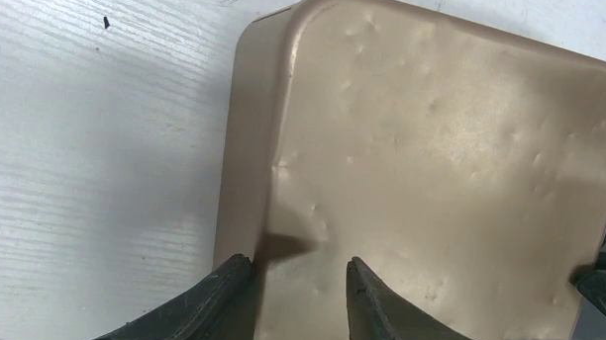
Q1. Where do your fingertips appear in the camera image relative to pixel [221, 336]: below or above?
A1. above

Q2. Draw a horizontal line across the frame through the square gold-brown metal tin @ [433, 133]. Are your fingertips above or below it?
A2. below

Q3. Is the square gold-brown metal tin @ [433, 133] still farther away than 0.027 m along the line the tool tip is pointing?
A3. yes

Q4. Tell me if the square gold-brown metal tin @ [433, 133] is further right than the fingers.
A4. yes

